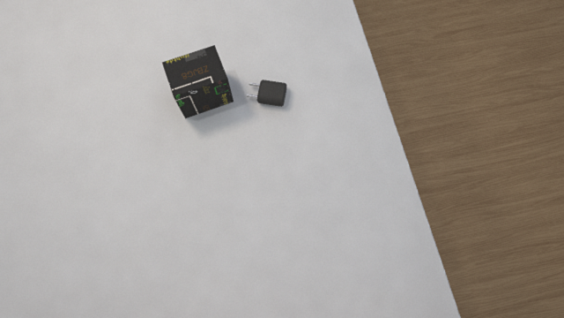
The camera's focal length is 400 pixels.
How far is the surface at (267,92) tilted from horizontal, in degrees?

2 deg

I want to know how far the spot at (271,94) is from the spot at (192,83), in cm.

11.1 centimetres

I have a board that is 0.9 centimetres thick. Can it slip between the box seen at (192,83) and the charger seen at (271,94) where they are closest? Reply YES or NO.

YES

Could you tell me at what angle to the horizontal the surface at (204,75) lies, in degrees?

0 deg

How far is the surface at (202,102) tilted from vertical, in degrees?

0 deg

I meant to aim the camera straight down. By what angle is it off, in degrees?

19 deg

